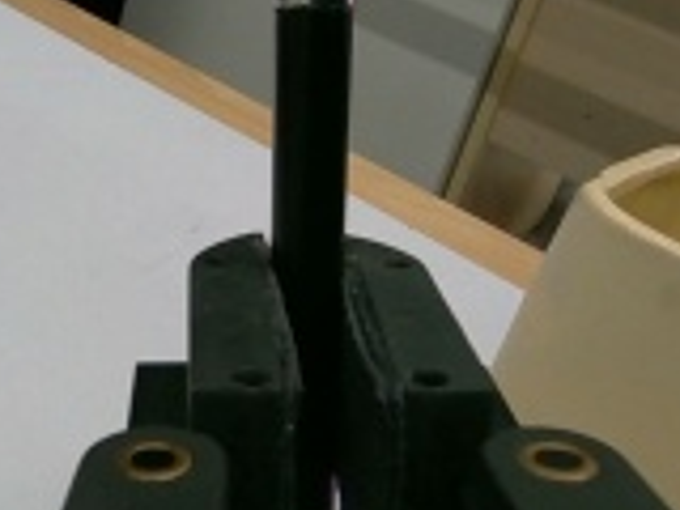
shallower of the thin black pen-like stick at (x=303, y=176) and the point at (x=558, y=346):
thin black pen-like stick at (x=303, y=176)
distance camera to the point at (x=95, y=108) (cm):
44.2
